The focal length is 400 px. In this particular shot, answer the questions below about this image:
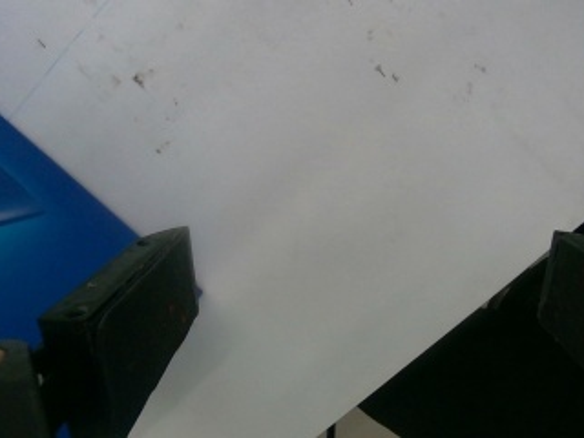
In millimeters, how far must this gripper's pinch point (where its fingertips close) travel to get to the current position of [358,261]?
173

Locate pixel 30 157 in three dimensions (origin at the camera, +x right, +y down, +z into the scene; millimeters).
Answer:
(-157, -37, 252)

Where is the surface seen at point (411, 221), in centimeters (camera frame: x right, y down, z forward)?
(8.4, 0.2, 27.3)

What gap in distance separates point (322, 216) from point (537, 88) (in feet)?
0.55

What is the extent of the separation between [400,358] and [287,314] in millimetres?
94

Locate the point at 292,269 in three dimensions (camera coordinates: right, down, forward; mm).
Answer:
(1, 36, 285)

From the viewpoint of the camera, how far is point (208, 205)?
0.27 meters

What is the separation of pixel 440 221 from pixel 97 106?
0.778 ft

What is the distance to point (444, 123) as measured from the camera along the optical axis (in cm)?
25.5

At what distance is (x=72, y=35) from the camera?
0.25 meters

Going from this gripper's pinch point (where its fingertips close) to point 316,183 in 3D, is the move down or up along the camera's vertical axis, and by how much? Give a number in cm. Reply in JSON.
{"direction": "up", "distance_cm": 3.2}

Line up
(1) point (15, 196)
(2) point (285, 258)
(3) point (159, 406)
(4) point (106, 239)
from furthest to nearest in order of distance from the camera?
(3) point (159, 406) > (2) point (285, 258) > (4) point (106, 239) > (1) point (15, 196)

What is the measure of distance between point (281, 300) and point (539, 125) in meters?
0.22

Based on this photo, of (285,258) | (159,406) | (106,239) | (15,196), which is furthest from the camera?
(159,406)

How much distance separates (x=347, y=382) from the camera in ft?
1.00

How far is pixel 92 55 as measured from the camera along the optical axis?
9.85 inches

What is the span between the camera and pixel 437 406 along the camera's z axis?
415 millimetres

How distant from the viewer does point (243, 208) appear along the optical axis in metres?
0.27

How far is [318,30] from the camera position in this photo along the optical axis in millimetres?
244

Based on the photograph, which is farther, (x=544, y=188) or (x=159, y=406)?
(x=159, y=406)

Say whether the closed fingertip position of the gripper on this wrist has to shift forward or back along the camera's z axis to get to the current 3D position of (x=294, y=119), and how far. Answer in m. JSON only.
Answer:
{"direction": "forward", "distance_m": 0.145}

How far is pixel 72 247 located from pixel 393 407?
36.0cm

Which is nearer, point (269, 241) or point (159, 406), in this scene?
point (269, 241)

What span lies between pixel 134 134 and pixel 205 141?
45 millimetres

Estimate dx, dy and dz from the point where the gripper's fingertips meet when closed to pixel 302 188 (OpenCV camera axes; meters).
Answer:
(-0.012, -0.028, 0.157)

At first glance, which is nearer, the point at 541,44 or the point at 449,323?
the point at 541,44

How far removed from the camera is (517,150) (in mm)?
257
